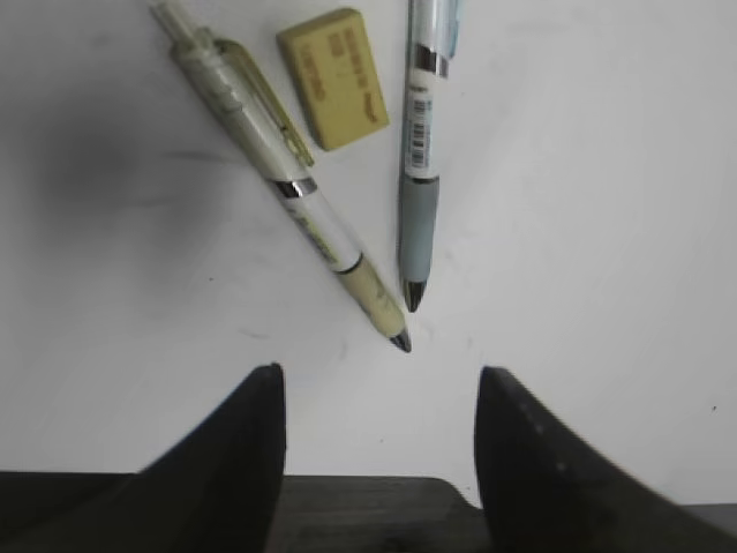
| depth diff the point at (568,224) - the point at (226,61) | 8.8 centimetres |
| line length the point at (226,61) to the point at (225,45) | 0.4 centimetres |
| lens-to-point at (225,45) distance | 13.8 centimetres |
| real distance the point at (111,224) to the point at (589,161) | 16.6 centimetres |
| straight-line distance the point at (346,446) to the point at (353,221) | 10.8 centimetres |
